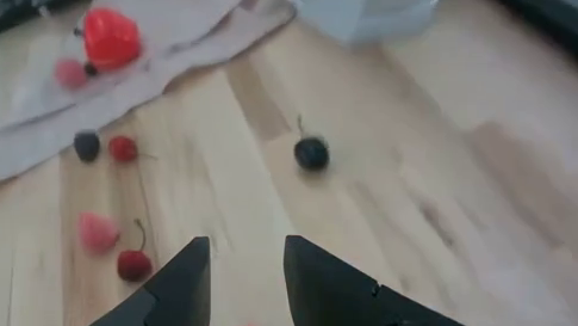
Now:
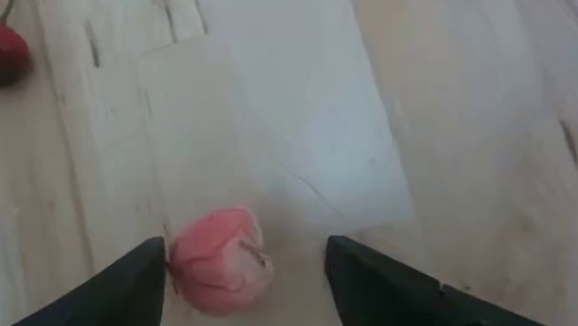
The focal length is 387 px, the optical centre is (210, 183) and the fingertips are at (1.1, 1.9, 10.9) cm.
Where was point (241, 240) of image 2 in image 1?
out of view
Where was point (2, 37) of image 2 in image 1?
[141, 258]
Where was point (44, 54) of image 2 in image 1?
[157, 264]
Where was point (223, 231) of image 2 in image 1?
out of view
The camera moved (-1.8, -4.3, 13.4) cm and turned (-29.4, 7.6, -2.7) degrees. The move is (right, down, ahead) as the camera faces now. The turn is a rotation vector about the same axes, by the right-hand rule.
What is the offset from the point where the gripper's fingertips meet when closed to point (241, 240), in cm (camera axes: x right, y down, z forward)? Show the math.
In image 1: out of view, so can't triangulate
Depth ≈ 9.9 cm
Right of the camera = (x - centre x) * depth / focal length = (241 - 210) * 9.9 / 387 = 0.8 cm
Down from the camera = (y - centre y) * depth / focal length = (240 - 183) * 9.9 / 387 = 1.5 cm
From the fingertips = (right, down, depth) - fingertips = (0.8, 1.5, 9.9) - (1.1, 1.9, 10.9) = (-0.3, -0.4, -1.0) cm
Between the fingers? yes
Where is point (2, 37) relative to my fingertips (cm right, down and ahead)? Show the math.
In image 1: (141, 258)
Lens distortion: small
With the camera's turn undone = (141, 258) rotated by (29.4, -7.6, 2.7) degrees = (83, 48)
Disparity in x = 83 - 2 = 81 px
Pixels from centre = 83 - 210 = -127 px
Depth = (focal length * move right - pixels from centre * move ahead) / disparity = (387 * (-1.8) - (-127) * 13.4) / 81 = (-696.6 - (-1701.8)) / 81 = 1005.2 / 81 = 12.4 cm
Right of the camera = (x - centre x) * depth / focal length = (2 - 210) * 12.4 / 387 = -6.7 cm
Down from the camera = (y - centre y) * depth / focal length = (37 - 183) * 12.4 / 387 = -4.7 cm
From the fingertips = (right, down, depth) - fingertips = (-6.7, -4.7, 12.4) - (1.1, 1.9, 10.9) = (-7.8, -6.6, 1.5) cm
Between the fingers? no
